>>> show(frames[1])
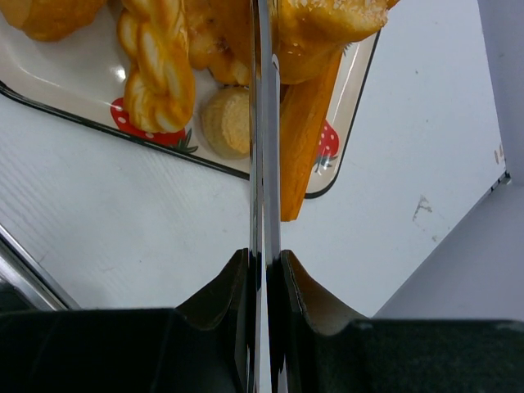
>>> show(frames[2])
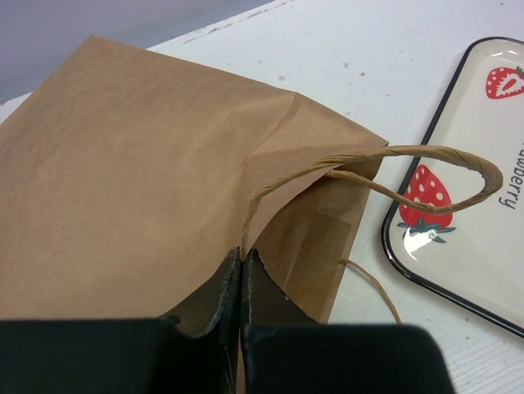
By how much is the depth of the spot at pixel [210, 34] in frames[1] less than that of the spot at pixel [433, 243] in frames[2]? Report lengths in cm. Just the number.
4.4
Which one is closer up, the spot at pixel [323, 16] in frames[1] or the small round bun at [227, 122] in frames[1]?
spot at pixel [323, 16] in frames[1]
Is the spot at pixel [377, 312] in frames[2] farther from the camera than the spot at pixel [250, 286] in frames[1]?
Yes.
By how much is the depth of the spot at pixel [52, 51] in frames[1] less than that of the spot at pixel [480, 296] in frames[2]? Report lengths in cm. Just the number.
4.2
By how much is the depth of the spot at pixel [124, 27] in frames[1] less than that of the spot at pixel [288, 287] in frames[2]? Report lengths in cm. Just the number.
6.1
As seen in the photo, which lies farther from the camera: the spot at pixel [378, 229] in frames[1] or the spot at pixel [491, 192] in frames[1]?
spot at pixel [491, 192] in frames[1]
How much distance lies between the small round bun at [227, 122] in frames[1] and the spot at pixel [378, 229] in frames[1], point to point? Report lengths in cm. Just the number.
29.5
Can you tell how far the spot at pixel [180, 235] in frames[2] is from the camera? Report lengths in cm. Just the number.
21.9
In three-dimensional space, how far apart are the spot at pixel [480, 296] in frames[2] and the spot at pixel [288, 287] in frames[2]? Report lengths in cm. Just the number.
17.4
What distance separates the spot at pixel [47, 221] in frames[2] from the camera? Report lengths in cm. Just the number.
22.8
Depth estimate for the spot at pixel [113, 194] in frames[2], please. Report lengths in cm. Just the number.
23.3
